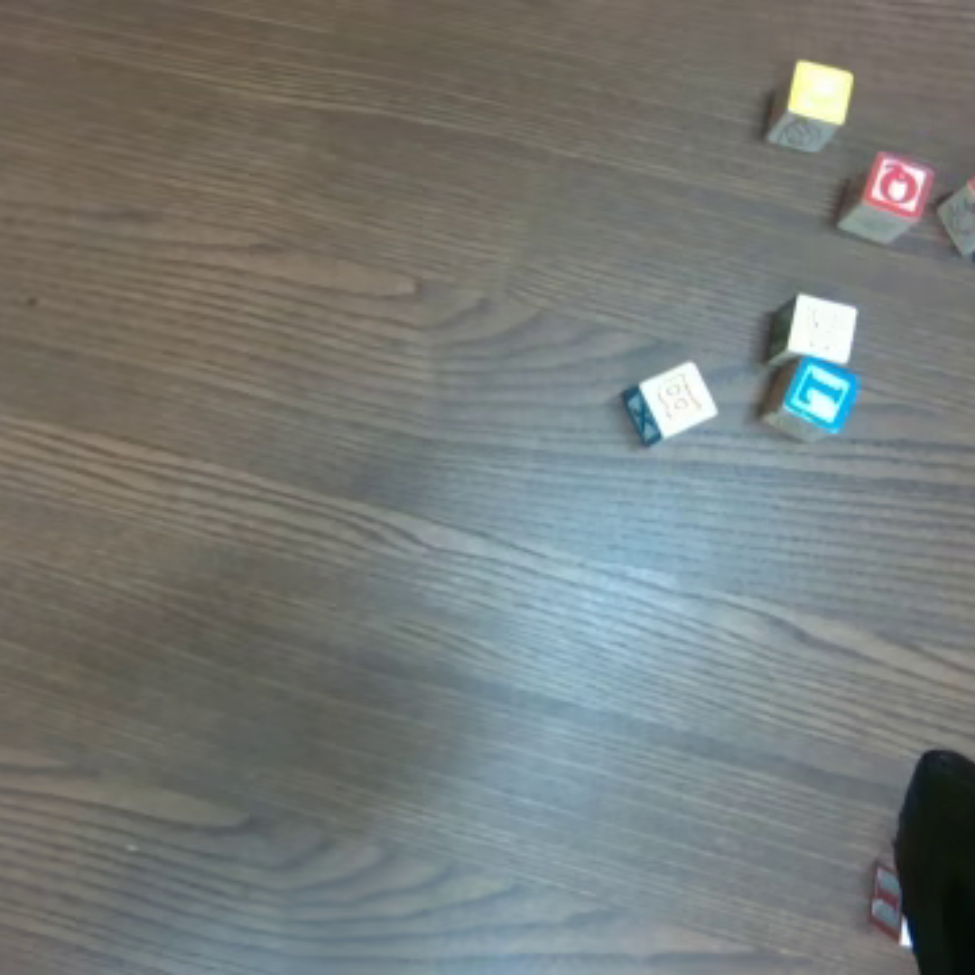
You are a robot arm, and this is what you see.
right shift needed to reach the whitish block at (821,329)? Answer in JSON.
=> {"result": true}
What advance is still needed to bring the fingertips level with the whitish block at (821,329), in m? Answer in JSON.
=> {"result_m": 0.354}
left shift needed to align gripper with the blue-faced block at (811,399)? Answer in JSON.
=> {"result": false}
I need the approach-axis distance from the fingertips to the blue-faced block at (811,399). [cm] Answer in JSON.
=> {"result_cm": 33.3}
